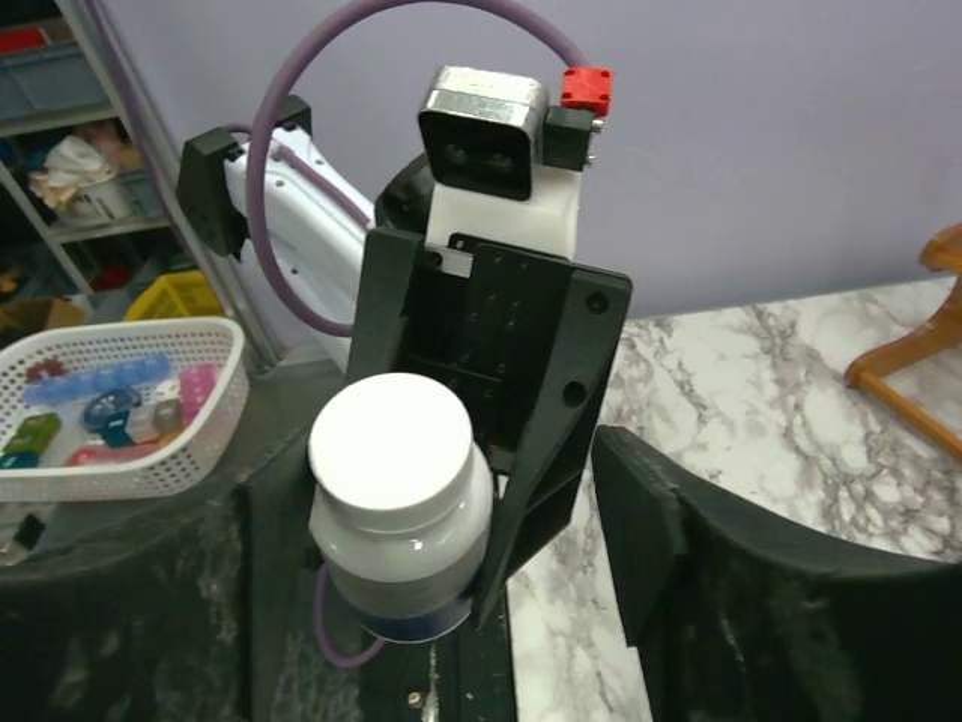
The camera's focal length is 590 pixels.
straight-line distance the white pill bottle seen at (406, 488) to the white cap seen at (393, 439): 1.3 cm
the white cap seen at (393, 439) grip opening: 3.8 cm
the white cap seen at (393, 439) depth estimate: 14.0 cm
